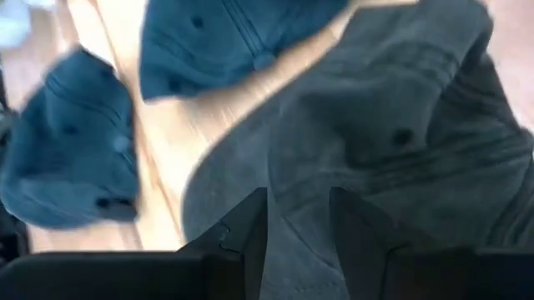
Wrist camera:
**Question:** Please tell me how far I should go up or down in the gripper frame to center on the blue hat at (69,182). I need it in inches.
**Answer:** 1.8 in down

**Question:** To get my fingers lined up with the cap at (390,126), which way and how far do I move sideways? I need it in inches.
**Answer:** 1.9 in to the right

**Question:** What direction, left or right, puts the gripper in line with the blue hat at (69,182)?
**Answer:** left

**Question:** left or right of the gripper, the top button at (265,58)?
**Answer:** left

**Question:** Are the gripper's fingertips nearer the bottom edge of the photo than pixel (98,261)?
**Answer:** no

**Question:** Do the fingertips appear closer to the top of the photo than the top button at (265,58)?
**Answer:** no

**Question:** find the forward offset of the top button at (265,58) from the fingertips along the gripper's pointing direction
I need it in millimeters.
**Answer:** 107 mm

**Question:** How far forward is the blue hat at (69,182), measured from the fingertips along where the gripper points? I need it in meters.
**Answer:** 0.101 m

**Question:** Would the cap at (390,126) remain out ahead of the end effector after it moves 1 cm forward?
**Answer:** yes

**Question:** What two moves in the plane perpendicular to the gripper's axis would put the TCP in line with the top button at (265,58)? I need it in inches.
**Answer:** 0.5 in to the left, then 2.0 in up

